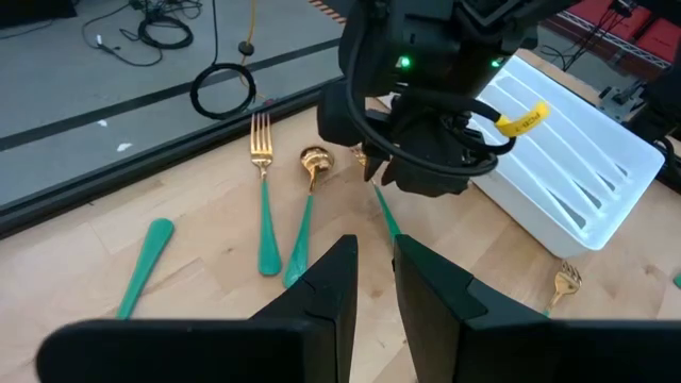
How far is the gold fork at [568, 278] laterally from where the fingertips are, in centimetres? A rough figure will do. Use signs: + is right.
24
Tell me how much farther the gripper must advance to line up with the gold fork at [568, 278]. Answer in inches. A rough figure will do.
9
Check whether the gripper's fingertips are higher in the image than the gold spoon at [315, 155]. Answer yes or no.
No
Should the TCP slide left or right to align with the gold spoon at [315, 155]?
left
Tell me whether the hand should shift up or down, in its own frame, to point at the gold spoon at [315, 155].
down
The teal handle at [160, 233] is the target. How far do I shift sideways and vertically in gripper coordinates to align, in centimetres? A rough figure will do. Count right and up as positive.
-19, -9
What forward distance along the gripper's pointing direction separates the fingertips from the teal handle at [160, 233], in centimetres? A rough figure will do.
20
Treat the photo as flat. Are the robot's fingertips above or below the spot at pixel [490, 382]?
Above
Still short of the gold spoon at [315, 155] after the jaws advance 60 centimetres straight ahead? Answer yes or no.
No
